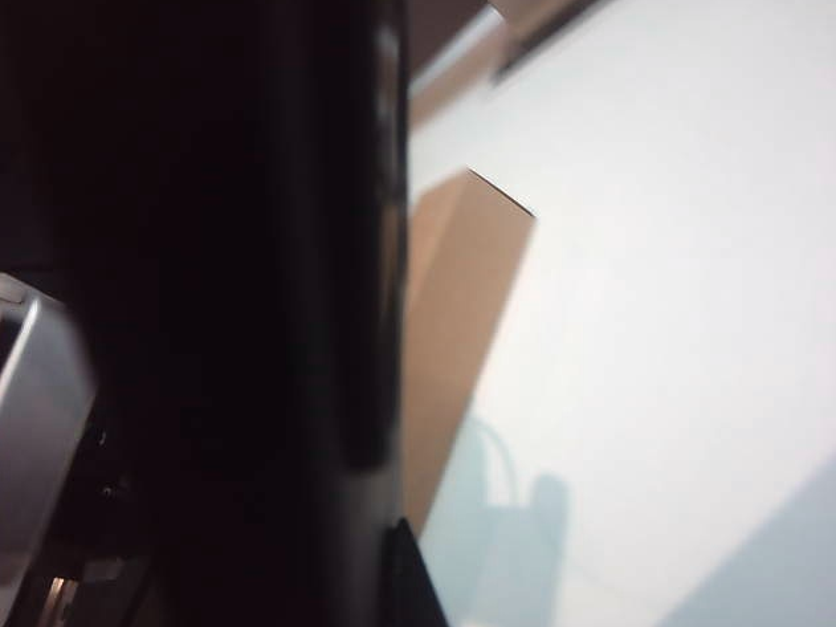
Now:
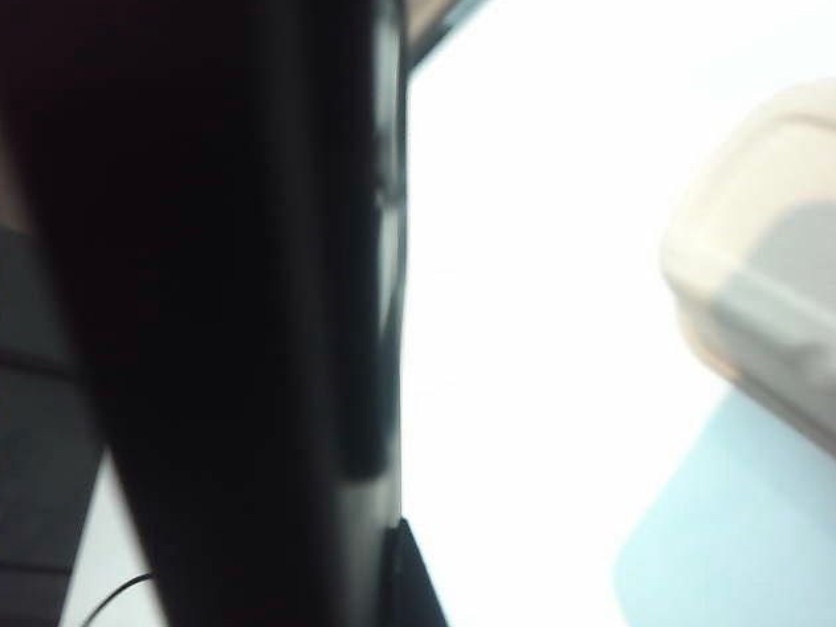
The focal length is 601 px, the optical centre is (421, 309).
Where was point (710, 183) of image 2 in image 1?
out of view
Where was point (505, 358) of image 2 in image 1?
[738, 290]
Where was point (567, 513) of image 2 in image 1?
[768, 492]
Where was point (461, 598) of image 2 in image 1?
[594, 532]
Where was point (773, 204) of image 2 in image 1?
out of view
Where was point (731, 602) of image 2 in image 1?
out of view
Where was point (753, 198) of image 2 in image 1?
out of view
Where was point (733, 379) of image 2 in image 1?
out of view
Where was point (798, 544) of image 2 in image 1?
out of view
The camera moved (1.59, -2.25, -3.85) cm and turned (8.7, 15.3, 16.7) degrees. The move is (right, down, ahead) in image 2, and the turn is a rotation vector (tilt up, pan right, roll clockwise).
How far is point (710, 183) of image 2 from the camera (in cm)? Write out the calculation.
Match in image 1: out of view, so can't triangulate
Estimated depth ≈ 20.9 cm
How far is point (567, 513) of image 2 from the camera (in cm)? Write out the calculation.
Match in image 1: (768, 492)
Lens distortion: small
Without the rotation = (768, 492) rotated by (-8.7, -15.3, -16.7) degrees = (636, 488)
Disparity in x = 636 - 567 = 69 px
Pixels from centre = 636 - 421 = 215 px
Depth = (focal length · move right - pixels from centre · move ahead) / disparity = (601 · 1.59 - 215 · (-3.85)) / 69 = (955.59 - (-827.75)) / 69 = 1783.34 / 69 = 25.8 cm
